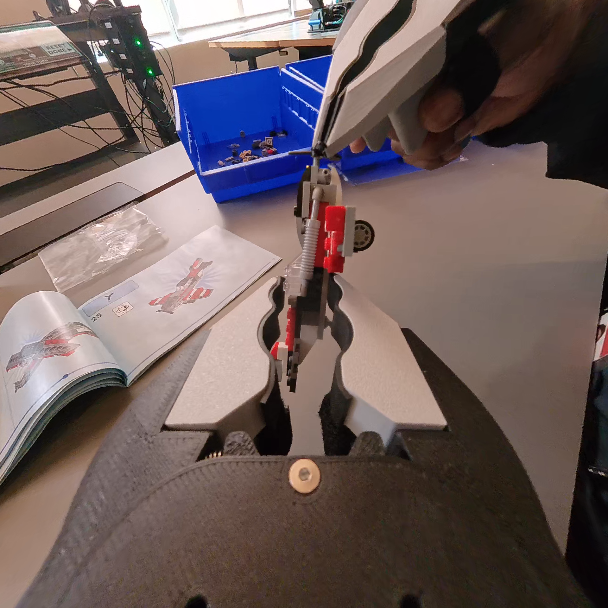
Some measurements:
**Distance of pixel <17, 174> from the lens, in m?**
1.504

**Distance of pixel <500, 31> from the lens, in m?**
0.130

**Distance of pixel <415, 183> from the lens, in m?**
0.384

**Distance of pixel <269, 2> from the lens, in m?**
2.638

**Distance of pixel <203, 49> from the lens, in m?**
2.291

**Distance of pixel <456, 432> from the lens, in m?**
0.062

